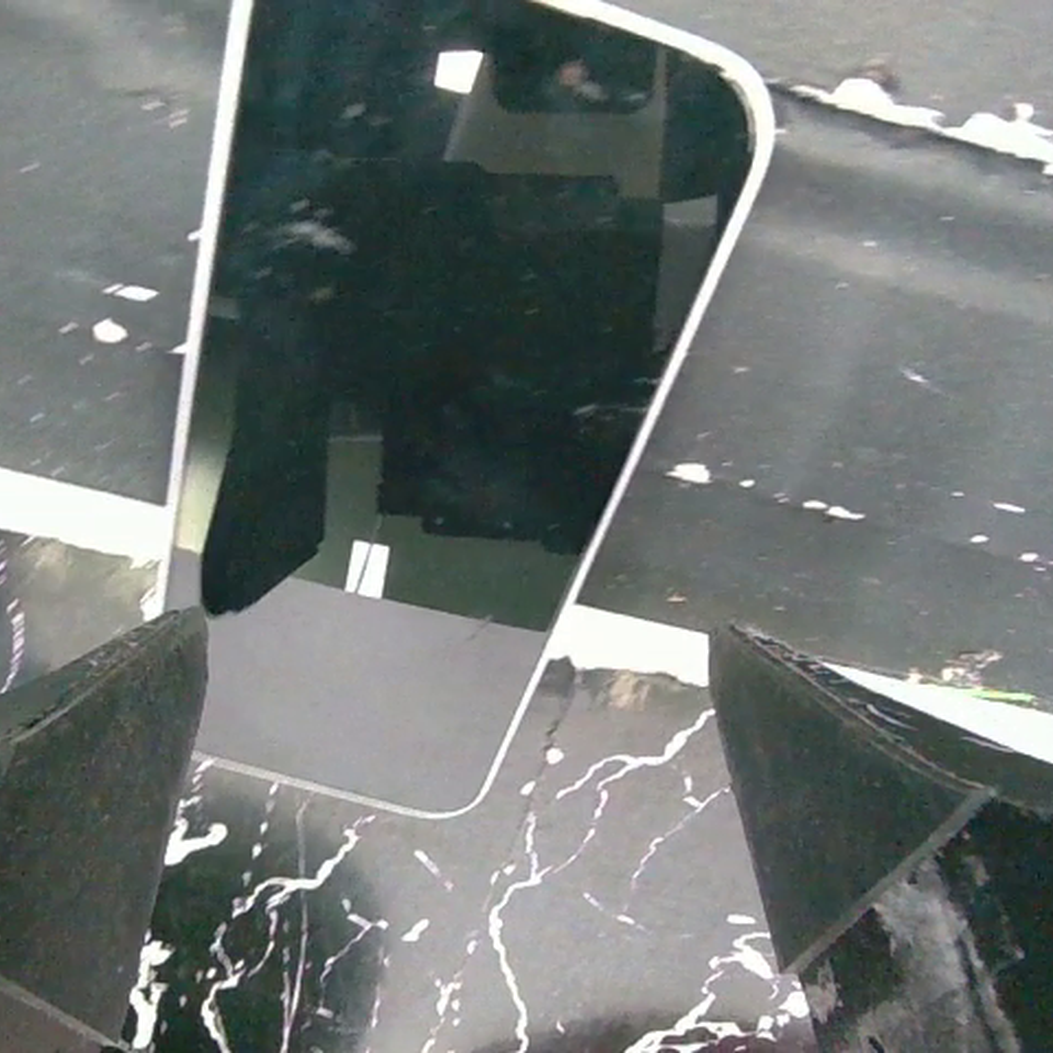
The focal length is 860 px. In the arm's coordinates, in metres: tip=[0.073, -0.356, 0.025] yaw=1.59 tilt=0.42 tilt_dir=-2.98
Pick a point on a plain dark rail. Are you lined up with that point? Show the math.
Plain dark rail: pixel (955, 395)
Where the gripper would land: (469, 605)
Offset right in the picture ≈ 0.079 m
Offset up in the picture ≈ 0.043 m
Picture right, in the arm's axes = (cos(yaw), sin(yaw)) = (cos(1.59), sin(1.59)) = (-0.019, 1.000)
Picture up, in the arm's axes = (-sin(yaw), cos(yaw)) = (-1.000, -0.019)
Move = offset right × picture right + offset up × picture up = 0.079 × (-0.019, 1.000) + 0.043 × (-1.000, -0.019) = (-0.045, 0.078) m
New position = tip + move = (0.073, -0.356) + (-0.045, 0.078) = (0.028, -0.278) m
Distance to move = √((-0.045)² + 0.078²) = 0.090 m
Lined up (within 0.02 m)? 0.090 ≥ 0.02, so no
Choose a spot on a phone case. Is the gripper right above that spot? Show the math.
Phone case: pixel (455, 395)
Where the gripper would land: (469, 605)
Offset right in the picture ≈ -0.002 m
Offset up in the picture ≈ 0.042 m
Picture right, in the arm's axes = (cos(yaw), sin(yaw)) = (cos(1.59), sin(1.59)) = (-0.019, 1.000)
Picture up, in the arm's axes = (-sin(yaw), cos(yaw)) = (-1.000, -0.019)
Move = offset right × picture right + offset up × picture up = -0.002 × (-0.019, 1.000) + 0.042 × (-1.000, -0.019) = (-0.042, -0.003) m
New position = tip + move = (0.073, -0.356) + (-0.042, -0.003) = (0.031, -0.359) m
Distance to move = √((-0.042)² + (-0.003)²) = 0.042 m
Lined up (within 0.02 m)? 0.042 ≥ 0.02, so no
